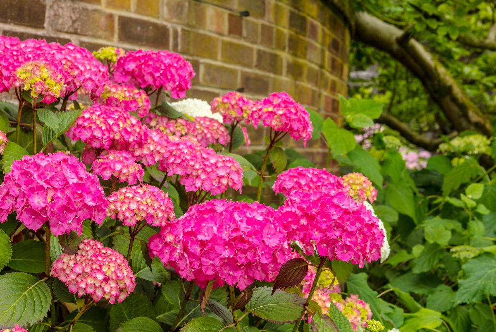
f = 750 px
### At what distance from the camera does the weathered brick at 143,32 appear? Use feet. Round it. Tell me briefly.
Looks like 9 ft.

